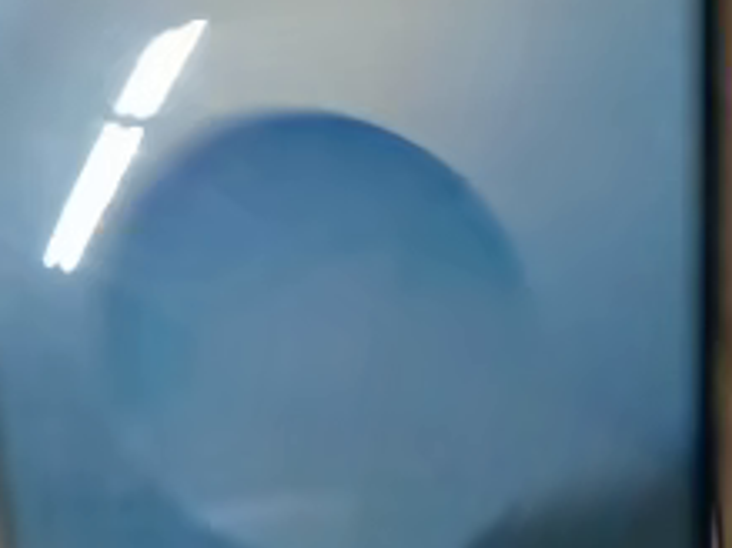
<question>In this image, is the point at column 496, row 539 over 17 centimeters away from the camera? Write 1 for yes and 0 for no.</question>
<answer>0</answer>
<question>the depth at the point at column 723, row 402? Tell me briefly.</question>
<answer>I'd say 33.1 centimeters.</answer>
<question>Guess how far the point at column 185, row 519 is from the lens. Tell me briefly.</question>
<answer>About 10.9 centimeters.</answer>
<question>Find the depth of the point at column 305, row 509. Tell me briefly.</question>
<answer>It's about 10.6 centimeters away.</answer>
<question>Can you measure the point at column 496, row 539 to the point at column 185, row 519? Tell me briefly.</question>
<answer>Around 3.1 centimeters, point to point.</answer>
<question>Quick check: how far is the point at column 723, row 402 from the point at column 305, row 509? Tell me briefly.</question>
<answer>Around 25.4 centimeters, point to point.</answer>
